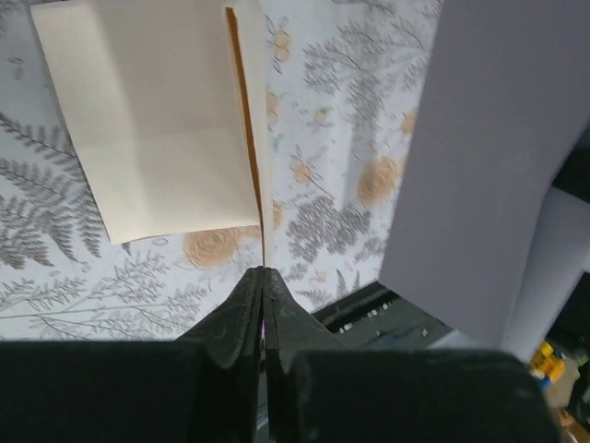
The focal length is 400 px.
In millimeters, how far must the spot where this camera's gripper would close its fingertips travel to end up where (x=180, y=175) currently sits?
110

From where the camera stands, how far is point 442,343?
52.7 centimetres

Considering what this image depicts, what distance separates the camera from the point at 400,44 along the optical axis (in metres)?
0.283

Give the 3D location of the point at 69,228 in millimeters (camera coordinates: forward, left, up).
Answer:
(212, 126, -4)

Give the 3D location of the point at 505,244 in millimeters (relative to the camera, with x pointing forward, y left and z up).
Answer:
(231, -118, -13)

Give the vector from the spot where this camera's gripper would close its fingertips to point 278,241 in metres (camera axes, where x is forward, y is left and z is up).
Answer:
(0.154, 0.000, 0.005)

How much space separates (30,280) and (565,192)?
0.942ft

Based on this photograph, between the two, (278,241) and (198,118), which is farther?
(278,241)

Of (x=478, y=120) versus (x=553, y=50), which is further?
(x=478, y=120)

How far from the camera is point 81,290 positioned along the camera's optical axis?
232mm

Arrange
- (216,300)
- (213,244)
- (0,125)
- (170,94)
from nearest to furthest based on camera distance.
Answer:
(0,125), (170,94), (213,244), (216,300)

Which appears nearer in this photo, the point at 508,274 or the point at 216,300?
the point at 508,274

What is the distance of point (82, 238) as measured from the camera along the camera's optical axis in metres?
0.219

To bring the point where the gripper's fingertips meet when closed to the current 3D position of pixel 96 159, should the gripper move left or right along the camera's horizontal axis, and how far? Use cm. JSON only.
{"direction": "left", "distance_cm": 9.3}

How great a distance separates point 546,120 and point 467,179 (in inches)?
1.93

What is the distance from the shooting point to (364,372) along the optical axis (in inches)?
1.28

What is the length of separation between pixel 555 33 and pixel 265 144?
0.159m

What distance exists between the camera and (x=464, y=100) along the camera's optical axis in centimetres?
22.8

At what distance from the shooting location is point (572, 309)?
1.387 ft

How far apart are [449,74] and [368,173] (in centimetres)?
10.7

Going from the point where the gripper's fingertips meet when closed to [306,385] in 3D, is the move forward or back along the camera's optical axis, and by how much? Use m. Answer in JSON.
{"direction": "back", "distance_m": 0.117}

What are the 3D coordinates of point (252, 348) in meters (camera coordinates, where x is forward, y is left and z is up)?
(0.075, 0.008, -0.024)

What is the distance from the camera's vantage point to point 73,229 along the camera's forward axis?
0.702 ft

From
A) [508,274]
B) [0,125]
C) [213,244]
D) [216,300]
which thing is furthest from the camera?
[216,300]

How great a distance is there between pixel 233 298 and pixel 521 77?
18.6 centimetres

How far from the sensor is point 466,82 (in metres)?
0.224

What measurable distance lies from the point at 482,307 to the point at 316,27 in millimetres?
200
